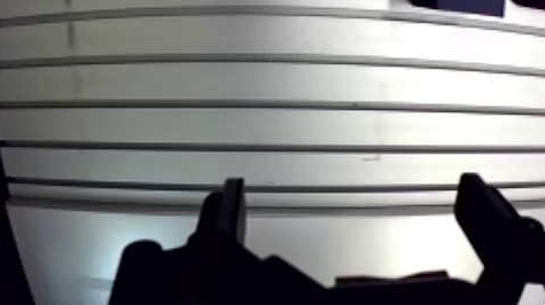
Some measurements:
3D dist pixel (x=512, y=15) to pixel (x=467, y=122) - 0.14 m
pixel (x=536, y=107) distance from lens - 0.48 m
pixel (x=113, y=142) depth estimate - 0.49 m
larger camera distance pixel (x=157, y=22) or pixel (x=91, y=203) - Pixel (x=91, y=203)
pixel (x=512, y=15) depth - 0.43 m
